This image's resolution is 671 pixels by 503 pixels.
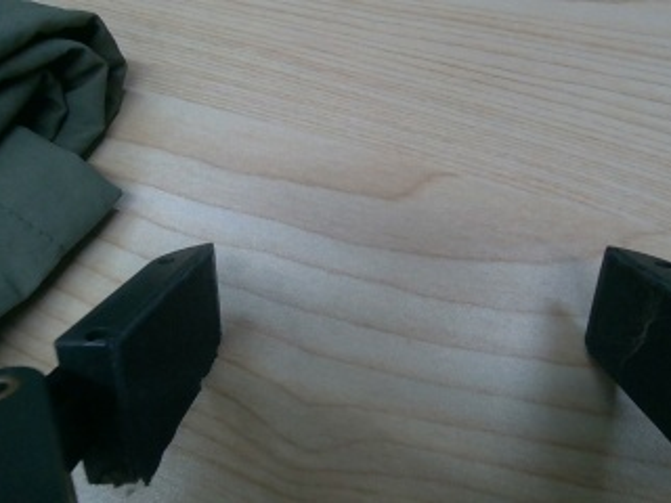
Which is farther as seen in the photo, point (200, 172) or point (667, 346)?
point (200, 172)

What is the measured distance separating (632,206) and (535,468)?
0.071 m

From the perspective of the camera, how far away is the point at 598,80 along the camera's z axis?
5.27 inches

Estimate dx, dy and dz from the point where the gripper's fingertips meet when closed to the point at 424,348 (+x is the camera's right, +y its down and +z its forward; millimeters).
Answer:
(5, 15, -12)

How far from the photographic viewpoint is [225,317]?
10.6 centimetres

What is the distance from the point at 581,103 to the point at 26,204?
148mm

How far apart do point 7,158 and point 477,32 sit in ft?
0.449

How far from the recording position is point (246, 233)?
0.115 meters

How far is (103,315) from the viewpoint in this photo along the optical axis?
0.065m

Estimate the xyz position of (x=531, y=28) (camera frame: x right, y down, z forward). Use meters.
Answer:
(0.065, -0.074, 0.146)

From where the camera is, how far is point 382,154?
124 millimetres

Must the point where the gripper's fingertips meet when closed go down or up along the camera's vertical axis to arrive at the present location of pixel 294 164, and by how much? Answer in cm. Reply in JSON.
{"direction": "up", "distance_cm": 3.0}

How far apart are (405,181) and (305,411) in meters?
0.063

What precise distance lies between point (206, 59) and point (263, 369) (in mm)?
100

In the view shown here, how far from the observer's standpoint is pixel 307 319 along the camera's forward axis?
0.343 feet

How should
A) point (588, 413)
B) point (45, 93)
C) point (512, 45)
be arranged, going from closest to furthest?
point (588, 413)
point (45, 93)
point (512, 45)

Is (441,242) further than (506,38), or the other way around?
(506,38)

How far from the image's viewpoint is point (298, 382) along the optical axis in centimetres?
9.8

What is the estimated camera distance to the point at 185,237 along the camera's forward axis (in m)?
0.116

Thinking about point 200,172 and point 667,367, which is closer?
point 667,367

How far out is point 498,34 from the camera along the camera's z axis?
145mm

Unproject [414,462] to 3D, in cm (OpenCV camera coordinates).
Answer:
(1.6, 4.2, 9.0)

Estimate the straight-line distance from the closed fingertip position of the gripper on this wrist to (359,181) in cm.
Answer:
2.8

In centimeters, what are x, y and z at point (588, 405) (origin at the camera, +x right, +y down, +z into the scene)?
(5.3, 3.2, 9.2)

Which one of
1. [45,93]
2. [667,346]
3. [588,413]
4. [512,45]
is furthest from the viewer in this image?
[512,45]

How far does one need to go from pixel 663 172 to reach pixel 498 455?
88 millimetres

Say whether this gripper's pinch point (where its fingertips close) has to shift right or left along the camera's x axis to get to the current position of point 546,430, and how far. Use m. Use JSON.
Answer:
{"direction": "right", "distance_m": 0.029}
